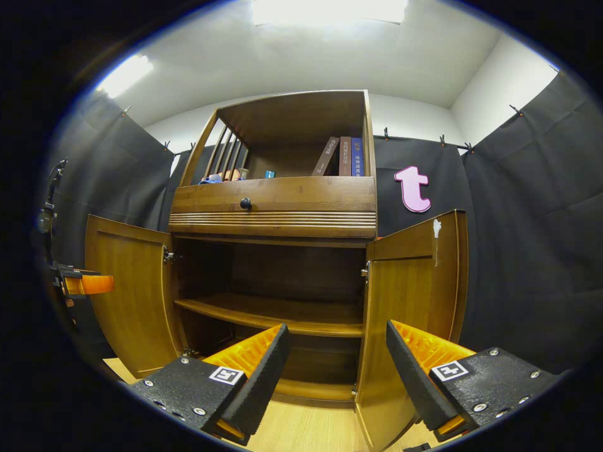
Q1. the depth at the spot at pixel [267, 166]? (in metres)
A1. 0.977

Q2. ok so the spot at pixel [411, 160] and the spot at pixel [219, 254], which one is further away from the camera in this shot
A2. spot at pixel [411, 160]

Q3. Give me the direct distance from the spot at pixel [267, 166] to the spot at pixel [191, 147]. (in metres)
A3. 0.844

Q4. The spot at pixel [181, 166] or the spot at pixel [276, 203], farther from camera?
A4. spot at pixel [181, 166]

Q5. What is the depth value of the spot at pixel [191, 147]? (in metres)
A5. 1.295

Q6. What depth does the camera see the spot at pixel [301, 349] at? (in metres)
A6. 0.791

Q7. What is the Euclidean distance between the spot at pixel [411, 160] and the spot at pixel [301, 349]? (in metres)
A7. 1.314

